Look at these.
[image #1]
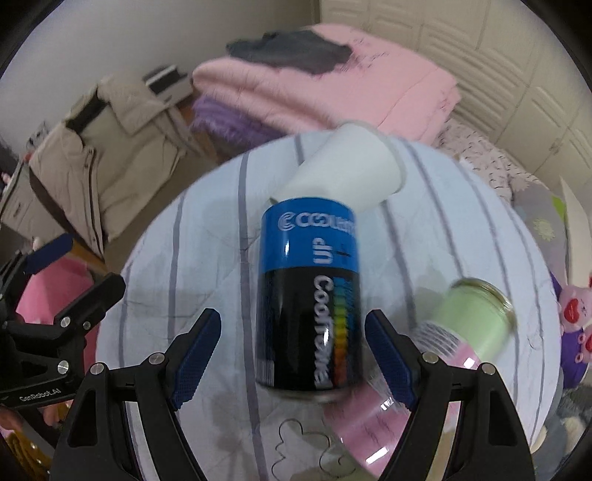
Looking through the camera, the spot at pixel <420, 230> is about 0.150 m away.
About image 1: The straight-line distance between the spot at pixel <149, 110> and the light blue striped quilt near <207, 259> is 0.549 m.
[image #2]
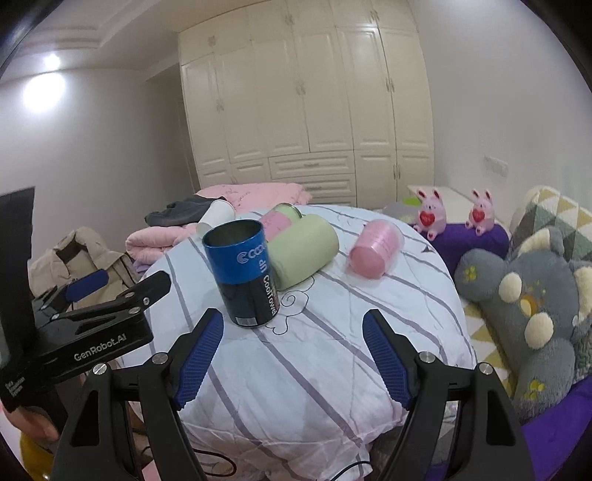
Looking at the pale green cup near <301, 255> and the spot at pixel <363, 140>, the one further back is the spot at pixel <363, 140>.
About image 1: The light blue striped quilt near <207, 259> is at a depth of 0.172 m.
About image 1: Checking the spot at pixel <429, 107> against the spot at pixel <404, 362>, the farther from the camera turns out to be the spot at pixel <429, 107>.
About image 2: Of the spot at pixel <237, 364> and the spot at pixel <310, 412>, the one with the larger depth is the spot at pixel <237, 364>.
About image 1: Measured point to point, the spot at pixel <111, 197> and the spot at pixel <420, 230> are 0.647 m apart.
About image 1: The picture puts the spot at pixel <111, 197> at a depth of 0.444 m.
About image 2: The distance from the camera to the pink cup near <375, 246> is 0.265 m.
